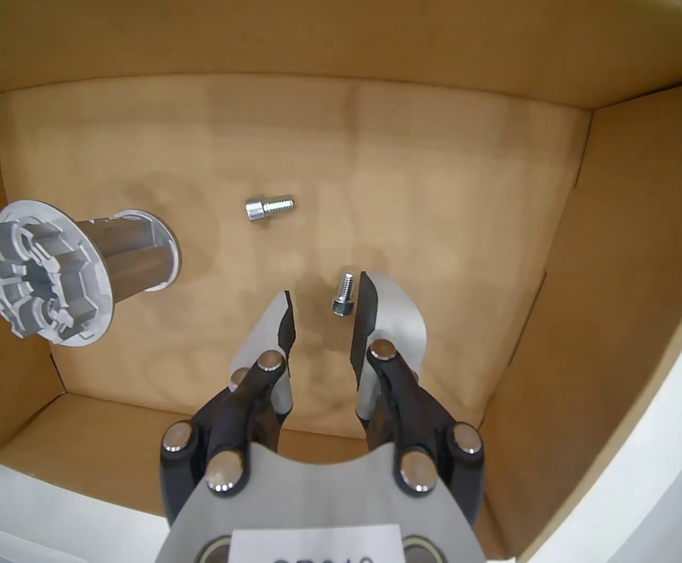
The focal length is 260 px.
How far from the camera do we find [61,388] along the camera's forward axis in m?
0.179

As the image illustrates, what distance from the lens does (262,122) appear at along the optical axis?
4.67 inches

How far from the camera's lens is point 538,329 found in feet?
0.451

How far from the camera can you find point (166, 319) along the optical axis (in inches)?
6.26

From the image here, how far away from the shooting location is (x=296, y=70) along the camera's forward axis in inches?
4.31

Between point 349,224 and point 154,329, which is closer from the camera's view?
point 349,224

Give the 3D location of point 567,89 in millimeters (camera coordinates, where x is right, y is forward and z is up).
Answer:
(94, 99, 80)

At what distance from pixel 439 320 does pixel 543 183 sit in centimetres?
8.6

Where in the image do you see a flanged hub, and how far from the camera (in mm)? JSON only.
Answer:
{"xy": [77, 271], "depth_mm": 88}

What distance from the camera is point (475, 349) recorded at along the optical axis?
152mm

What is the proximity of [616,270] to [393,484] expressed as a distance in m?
0.115

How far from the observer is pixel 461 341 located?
0.151 m

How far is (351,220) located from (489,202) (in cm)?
6.8

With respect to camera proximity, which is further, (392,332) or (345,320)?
(345,320)

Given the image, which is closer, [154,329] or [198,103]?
[198,103]

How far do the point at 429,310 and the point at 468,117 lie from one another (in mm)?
97

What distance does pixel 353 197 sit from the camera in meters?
0.128

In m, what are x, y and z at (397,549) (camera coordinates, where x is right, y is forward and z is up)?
(0.010, 0.045, -0.049)
